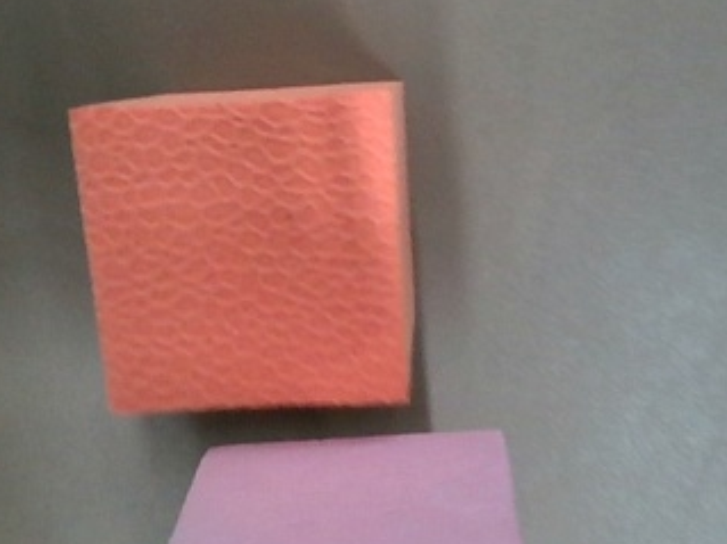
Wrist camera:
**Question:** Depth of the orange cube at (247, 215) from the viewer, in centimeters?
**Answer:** About 16.2 centimeters from the camera.

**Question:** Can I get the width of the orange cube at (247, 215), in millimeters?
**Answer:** Around 60 millimeters, I'd say.

